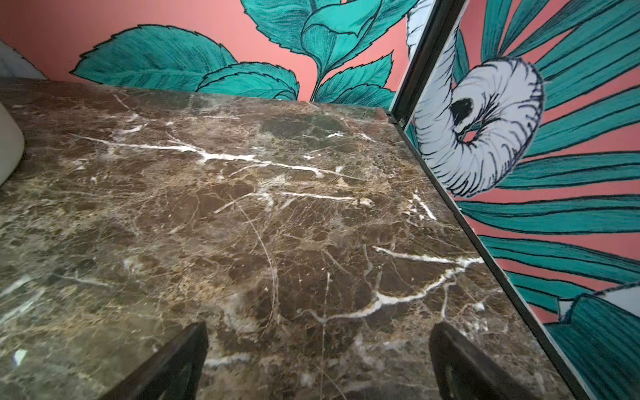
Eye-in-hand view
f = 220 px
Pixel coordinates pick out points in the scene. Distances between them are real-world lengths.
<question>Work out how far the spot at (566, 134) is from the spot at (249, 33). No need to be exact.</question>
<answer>About 414 millimetres.</answer>
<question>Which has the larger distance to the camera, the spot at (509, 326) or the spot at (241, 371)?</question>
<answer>The spot at (509, 326).</answer>
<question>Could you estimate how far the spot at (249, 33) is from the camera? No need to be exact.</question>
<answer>About 343 millimetres.</answer>
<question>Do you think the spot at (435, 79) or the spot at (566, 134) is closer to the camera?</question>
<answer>The spot at (566, 134).</answer>
